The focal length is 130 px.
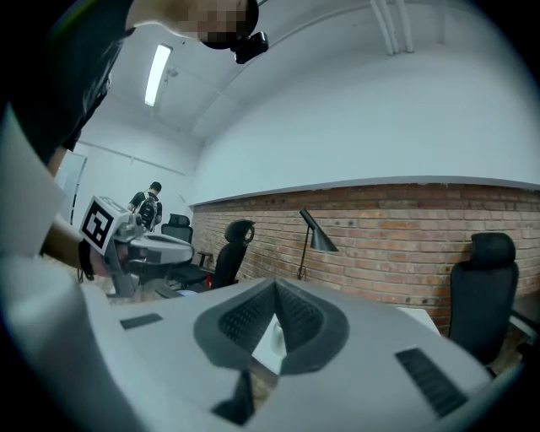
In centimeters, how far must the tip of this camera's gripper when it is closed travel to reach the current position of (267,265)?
101.8

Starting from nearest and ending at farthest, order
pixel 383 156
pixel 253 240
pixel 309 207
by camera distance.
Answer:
1. pixel 383 156
2. pixel 309 207
3. pixel 253 240

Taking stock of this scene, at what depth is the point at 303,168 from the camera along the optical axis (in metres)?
0.844

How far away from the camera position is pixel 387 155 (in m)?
0.515

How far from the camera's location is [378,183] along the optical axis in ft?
1.948

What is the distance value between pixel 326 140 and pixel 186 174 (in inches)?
121.35

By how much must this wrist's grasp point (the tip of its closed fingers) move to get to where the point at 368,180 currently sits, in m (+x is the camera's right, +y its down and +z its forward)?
(0.517, -0.245, 0.484)

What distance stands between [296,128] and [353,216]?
83.3 centimetres

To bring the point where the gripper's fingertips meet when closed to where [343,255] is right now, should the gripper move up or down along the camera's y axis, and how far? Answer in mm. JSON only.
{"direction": "down", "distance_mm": 189}

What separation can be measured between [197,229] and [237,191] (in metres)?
1.555

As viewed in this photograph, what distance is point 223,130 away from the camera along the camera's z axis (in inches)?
83.55

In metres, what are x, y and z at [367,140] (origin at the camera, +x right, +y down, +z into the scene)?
(0.549, -0.442, 0.591)

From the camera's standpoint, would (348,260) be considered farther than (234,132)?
No

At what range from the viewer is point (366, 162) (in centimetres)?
58.8

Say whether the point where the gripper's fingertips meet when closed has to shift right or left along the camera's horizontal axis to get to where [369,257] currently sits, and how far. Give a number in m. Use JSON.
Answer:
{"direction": "right", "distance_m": 0.552}

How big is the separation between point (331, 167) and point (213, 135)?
9.734 feet

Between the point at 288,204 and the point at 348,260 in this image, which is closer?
the point at 348,260

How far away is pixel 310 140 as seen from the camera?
0.847 metres

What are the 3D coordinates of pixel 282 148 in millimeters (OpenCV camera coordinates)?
(69, -574, 1013)

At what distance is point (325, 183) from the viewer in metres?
0.739

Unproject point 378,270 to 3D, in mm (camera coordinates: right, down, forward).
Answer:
(581, 307, 565)

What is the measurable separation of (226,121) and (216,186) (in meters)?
1.527

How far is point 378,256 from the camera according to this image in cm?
58.1

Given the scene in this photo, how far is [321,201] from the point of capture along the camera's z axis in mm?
866

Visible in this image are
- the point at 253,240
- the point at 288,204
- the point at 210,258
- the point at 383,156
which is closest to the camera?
the point at 383,156

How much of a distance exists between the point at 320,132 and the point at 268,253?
1.032 m

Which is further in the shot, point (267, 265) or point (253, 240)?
point (253, 240)
